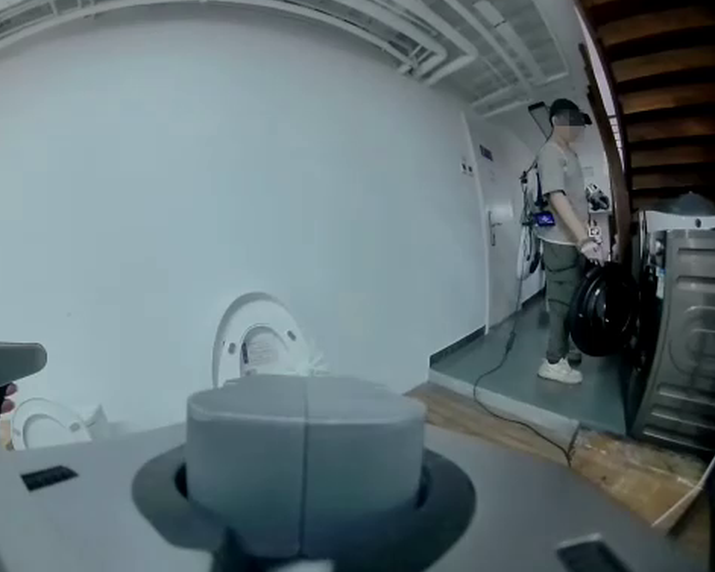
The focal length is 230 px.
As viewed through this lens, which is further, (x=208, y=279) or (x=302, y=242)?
(x=302, y=242)

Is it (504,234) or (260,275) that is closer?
(260,275)

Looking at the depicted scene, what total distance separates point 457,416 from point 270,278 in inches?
48.21

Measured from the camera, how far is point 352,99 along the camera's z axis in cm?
116.5

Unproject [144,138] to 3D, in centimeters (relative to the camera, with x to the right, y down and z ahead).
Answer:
(-78.3, -59.9, 56.7)

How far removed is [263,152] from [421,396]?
1.613 meters

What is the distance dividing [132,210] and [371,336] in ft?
4.062

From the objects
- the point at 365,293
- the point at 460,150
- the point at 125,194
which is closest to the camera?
the point at 125,194

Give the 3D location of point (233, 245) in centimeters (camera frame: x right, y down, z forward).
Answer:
(-48.0, -16.7, 80.5)

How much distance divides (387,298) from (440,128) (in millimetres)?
1510

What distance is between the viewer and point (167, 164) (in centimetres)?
63.5

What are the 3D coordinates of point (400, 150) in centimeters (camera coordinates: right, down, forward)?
(29.4, -85.6, 138.0)

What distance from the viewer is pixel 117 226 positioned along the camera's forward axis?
1.756ft

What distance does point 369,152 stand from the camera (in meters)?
1.229

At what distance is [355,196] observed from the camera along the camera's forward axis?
1.167 metres

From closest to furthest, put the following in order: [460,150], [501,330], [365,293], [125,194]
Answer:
[125,194], [365,293], [460,150], [501,330]

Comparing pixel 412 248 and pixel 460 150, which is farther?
pixel 460 150

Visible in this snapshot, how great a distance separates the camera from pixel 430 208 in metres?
1.551

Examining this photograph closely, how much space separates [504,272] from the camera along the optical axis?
2.406m

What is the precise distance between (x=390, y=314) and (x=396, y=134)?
1.145m

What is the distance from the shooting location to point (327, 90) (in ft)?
3.481

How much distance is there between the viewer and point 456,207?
1.766 meters

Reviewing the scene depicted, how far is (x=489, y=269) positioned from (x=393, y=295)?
1.350 m
